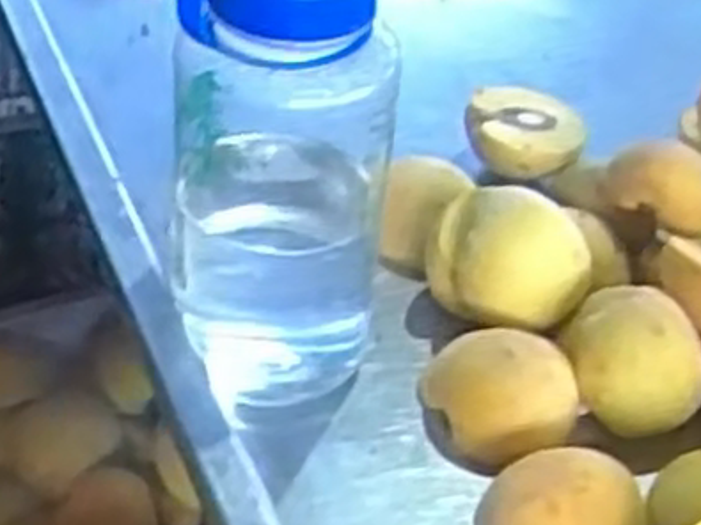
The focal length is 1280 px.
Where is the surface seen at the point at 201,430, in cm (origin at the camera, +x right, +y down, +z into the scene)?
(-5.9, 6.6, 50.9)

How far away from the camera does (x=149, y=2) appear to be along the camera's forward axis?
88.8 cm

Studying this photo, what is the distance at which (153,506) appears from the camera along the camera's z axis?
28.62 inches

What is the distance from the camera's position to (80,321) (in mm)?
839

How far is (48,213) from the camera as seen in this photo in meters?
1.118

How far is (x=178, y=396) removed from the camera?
1.757ft

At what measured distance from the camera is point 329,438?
57.6 centimetres

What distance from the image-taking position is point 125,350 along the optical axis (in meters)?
0.840

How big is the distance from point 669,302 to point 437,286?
11.6 cm

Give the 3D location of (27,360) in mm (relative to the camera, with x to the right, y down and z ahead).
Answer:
(-203, 62, 812)

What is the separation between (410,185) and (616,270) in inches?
4.53

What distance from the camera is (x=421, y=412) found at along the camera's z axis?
59.0cm

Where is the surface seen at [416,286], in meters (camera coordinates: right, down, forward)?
(0.034, 0.012, 0.668)

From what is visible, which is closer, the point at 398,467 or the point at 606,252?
the point at 398,467

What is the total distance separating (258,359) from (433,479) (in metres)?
0.099

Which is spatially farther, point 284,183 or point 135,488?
point 135,488

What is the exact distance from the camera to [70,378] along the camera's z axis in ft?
2.633

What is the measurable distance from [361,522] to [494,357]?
9.7cm

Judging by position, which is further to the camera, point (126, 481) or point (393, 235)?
point (126, 481)

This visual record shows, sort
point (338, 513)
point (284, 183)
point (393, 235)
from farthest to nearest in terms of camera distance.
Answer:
point (393, 235) → point (284, 183) → point (338, 513)

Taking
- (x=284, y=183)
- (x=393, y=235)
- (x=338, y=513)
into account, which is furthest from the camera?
(x=393, y=235)

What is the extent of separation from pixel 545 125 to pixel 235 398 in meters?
0.255

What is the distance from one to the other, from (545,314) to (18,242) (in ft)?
2.223
